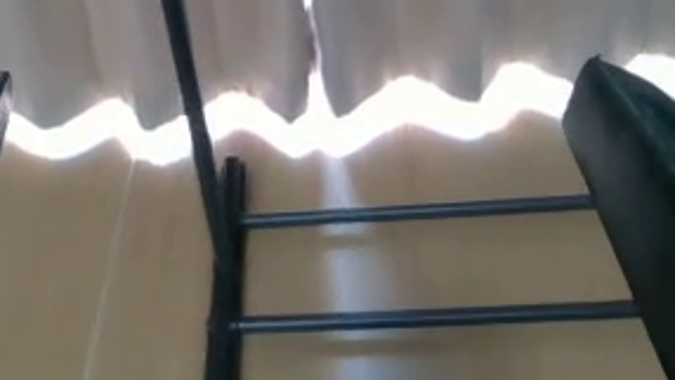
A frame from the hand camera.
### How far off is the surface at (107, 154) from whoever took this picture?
About 1.087 m.

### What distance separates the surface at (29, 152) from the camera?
About 1.097 m.

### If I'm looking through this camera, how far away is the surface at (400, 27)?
About 1.053 m.

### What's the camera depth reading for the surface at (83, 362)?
About 0.854 m.

